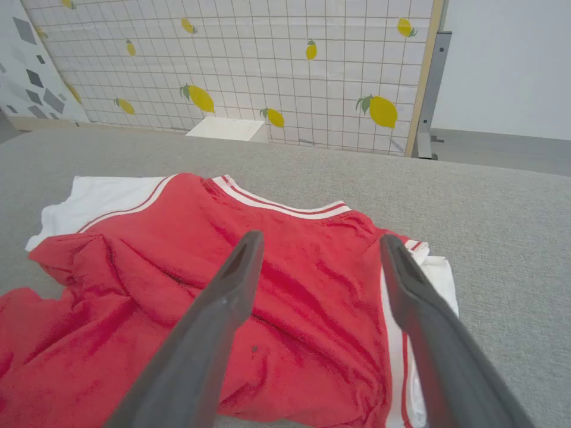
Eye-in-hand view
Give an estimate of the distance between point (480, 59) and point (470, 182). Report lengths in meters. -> Looks like 0.717 meters.
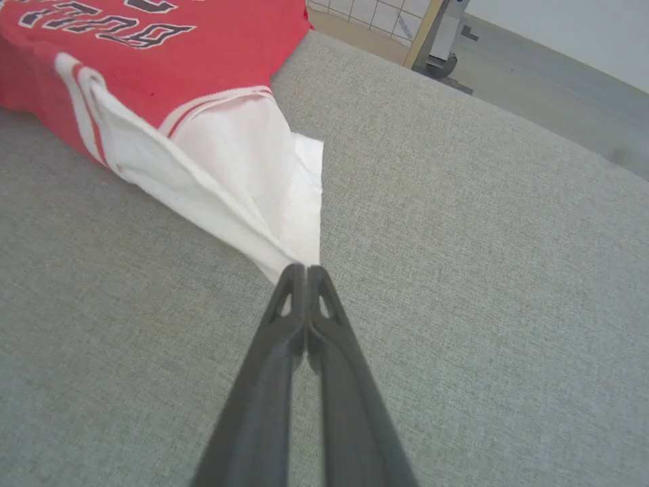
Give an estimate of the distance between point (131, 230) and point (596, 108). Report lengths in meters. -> Looks like 1.129 meters.
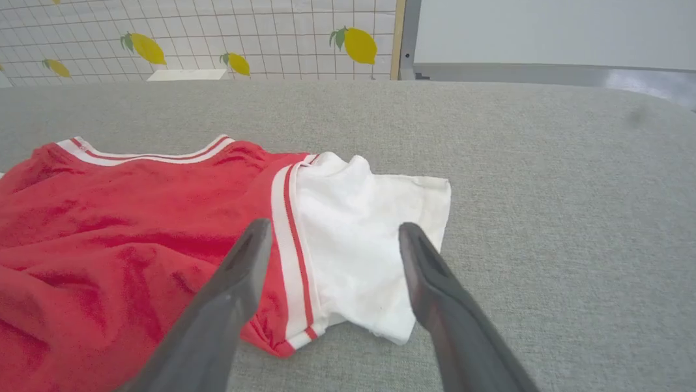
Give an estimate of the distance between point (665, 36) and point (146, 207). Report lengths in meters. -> Looks like 1.349 meters.
